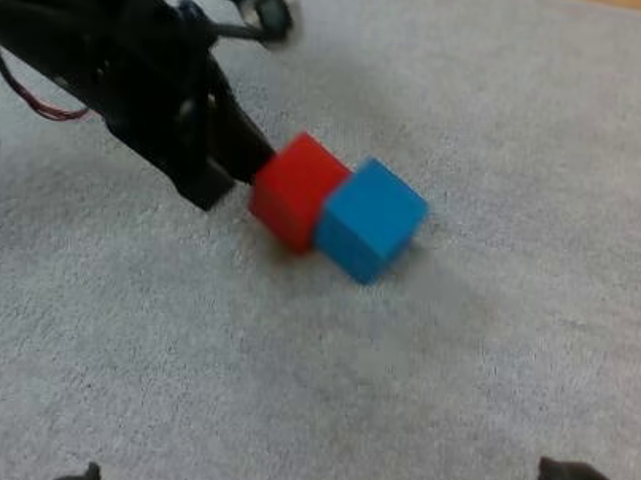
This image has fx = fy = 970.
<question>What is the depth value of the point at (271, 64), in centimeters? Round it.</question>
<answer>I'd say 63cm.</answer>
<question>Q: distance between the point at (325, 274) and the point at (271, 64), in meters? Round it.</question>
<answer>Estimated: 0.18m.</answer>
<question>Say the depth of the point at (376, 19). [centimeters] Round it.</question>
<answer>About 64cm.</answer>
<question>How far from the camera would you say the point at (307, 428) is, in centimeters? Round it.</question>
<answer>Its depth is about 46cm.</answer>
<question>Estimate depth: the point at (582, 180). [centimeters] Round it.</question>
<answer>Somewhere near 53cm.</answer>
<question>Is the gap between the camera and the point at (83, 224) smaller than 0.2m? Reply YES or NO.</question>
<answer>NO</answer>
